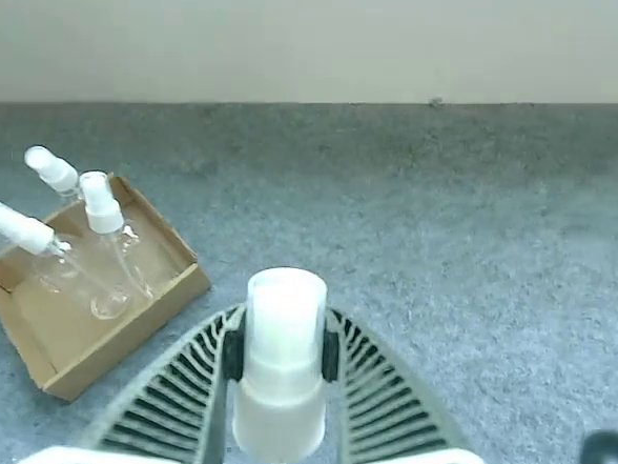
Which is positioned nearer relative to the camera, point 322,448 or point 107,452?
point 107,452

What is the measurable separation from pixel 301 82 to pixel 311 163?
91mm

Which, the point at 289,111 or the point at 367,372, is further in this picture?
the point at 289,111

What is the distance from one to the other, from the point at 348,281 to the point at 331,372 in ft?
0.962

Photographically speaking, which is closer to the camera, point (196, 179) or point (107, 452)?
point (107, 452)

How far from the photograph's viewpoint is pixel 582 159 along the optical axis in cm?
42.9

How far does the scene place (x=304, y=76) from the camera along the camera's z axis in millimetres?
496

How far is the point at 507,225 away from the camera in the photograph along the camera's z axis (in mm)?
412

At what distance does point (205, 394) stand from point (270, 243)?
1.148ft

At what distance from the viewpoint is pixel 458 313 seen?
0.381m

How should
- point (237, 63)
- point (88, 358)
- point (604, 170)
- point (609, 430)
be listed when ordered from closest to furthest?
point (609, 430), point (88, 358), point (604, 170), point (237, 63)

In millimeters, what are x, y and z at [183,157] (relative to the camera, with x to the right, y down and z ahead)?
(-137, -82, 519)

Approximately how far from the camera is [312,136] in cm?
50.4

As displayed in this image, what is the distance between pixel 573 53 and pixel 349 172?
22.3 cm

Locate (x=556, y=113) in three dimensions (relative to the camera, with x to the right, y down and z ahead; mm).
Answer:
(240, -115, 460)

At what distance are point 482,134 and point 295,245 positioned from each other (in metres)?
0.214

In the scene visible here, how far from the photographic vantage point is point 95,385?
0.399m

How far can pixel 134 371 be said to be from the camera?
1.315 feet

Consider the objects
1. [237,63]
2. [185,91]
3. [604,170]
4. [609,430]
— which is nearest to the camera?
[609,430]

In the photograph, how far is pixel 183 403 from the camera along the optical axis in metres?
0.091

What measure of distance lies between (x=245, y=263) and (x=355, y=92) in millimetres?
218

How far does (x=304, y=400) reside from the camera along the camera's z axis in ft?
0.394

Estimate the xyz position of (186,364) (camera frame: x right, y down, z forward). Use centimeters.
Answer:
(-2.7, 2.9, 10.4)
